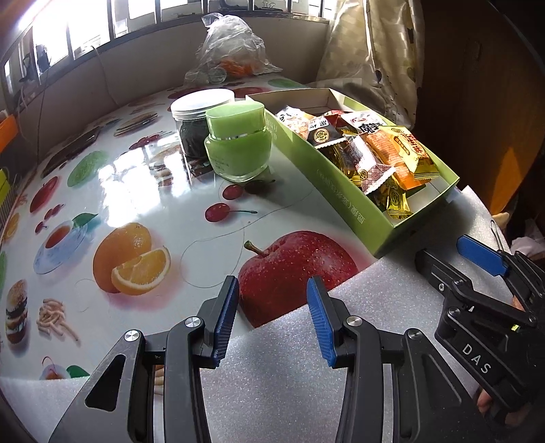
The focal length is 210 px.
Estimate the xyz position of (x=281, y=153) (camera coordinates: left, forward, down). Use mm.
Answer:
(-12, 215, -81)

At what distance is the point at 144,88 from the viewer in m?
0.420

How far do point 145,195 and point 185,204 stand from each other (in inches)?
2.07

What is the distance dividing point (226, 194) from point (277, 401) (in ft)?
0.528

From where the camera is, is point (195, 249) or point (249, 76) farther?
point (249, 76)

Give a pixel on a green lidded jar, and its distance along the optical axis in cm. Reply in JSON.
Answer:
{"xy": [235, 143], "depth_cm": 15.4}

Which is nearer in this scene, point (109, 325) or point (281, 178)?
point (109, 325)

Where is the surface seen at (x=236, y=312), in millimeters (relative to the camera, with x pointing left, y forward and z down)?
(21, 121, 52)

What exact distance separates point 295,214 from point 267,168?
0.063 m

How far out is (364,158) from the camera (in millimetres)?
159

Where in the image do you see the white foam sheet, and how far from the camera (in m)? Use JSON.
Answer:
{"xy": [290, 375], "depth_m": 0.094}

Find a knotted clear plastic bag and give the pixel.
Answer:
[232,51]

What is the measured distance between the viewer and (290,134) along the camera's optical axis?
183mm

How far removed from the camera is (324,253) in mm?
146

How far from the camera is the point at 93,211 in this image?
16.8 centimetres

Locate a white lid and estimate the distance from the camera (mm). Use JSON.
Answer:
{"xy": [201, 102], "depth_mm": 176}

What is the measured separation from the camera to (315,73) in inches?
24.77

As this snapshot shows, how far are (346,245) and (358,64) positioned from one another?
75.1cm

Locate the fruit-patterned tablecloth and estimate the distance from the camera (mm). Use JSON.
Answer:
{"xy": [136, 191], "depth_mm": 184}

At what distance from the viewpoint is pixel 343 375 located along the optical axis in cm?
9.2

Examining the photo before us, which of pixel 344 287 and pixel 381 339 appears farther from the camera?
pixel 344 287

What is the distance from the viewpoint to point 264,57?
391 millimetres
